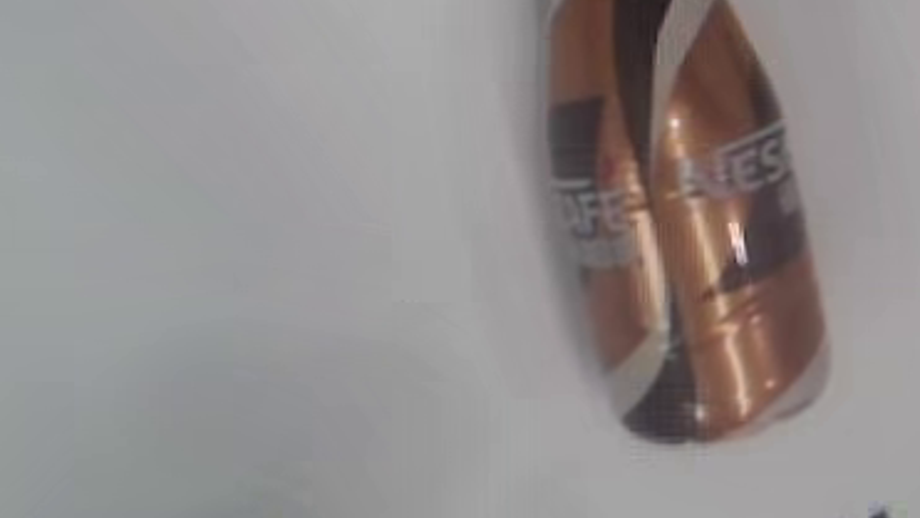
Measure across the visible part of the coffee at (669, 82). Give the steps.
Real size ≈ 5.0 cm
Endpoints: (547, 108), (760, 63)
Size in the image = √((760 − 547)² + (108 − 63)²) = 218 px
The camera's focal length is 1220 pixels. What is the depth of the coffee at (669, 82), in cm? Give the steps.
Depth = focal length × real size / size in the image = 1220 × 5.0 / 218 = 28.0 cm
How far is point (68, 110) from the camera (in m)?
0.292
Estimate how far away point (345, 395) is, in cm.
32.2
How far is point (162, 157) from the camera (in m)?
0.299
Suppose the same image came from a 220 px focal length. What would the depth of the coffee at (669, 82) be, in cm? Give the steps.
Depth = focal length × real size / size in the image = 220 × 5.0 / 218 = 5.0 cm
